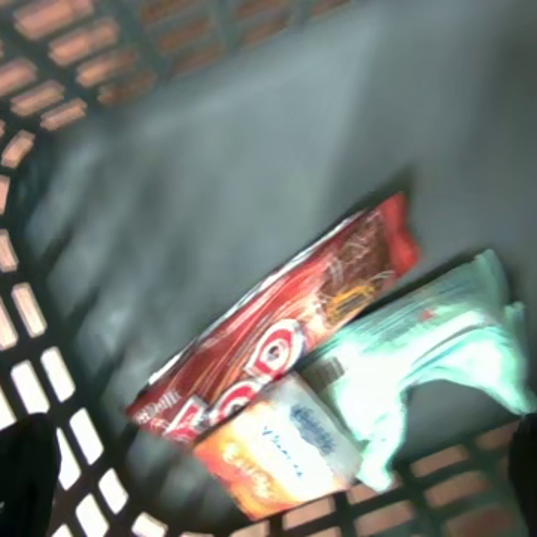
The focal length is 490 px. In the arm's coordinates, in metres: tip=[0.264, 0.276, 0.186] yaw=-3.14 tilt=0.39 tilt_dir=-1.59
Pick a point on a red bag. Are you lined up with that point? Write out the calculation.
Red bag: at (300, 305)
Spot straight below the gripper: (278, 324)
Offset right in the image: about 0.011 m
Offset up in the image: about 0.009 m
Image right, in the arm's axes = (cos(yaw), sin(yaw)) = (cos(-3.14), sin(-3.14)) = (-1.000, -0.002)
Image up, in the arm's axes = (-sin(yaw), cos(yaw)) = (0.002, -1.000)
Move = offset right * image right + offset up * image up = 0.011 * (-1.000, -0.002) + 0.009 * (0.002, -1.000) = (-0.011, -0.009) m
Target = tip + move = (0.264, 0.276) + (-0.011, -0.009) = (0.253, 0.267) m
Length of the move = sqrt((-0.011)^2 + (-0.009)^2) = 0.014 m
Lined up (within 0.02 m)? 0.014 < 0.02, so yes
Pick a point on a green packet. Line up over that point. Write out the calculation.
Green packet: at (443, 336)
Spot straight below the gripper: (278, 324)
Offset right in the image: about 0.076 m
Offset up in the image: about -0.004 m
Image right, in the arm's axes = (cos(yaw), sin(yaw)) = (cos(-3.14), sin(-3.14)) = (-1.000, -0.002)
Image up, in the arm's axes = (-sin(yaw), cos(yaw)) = (0.002, -1.000)
Move = offset right * image right + offset up * image up = 0.076 * (-1.000, -0.002) + (-0.004) * (0.002, -1.000) = (-0.076, 0.004) m
Target = tip + move = (0.264, 0.276) + (-0.076, 0.004) = (0.188, 0.280) m
Length of the move = sqrt((-0.076)^2 + 0.004^2) = 0.076 m
Lined up to begin with (within 0.02 m)? 0.076 >= 0.02, so no
